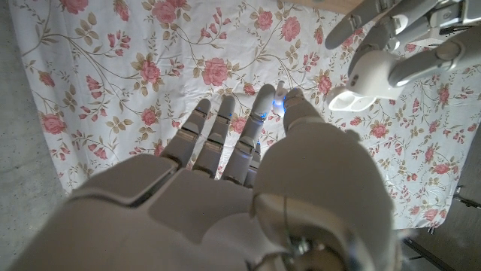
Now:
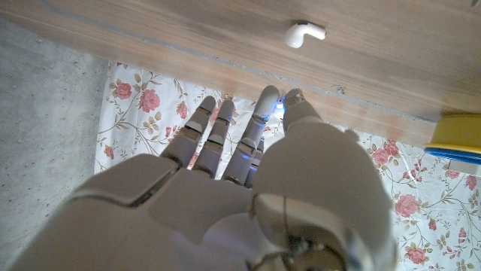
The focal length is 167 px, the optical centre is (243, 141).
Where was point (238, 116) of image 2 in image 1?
[191, 8]
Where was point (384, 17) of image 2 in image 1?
out of view
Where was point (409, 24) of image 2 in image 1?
out of view
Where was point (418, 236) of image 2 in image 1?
[381, 113]
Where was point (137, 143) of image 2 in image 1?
[76, 59]
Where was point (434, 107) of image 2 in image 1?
out of view
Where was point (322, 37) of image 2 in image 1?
out of view
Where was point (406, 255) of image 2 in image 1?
[371, 132]
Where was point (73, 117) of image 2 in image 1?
out of view
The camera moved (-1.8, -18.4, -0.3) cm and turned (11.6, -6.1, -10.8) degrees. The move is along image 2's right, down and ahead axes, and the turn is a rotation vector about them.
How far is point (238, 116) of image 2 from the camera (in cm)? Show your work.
In image 1: (191, 8)
Lens distortion: small, but non-square pixels can throw off triangulation
Depth by eye: about 54.9 cm
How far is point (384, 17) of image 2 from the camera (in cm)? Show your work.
In image 1: out of view, so can't triangulate
Depth by eye: about 11.1 cm
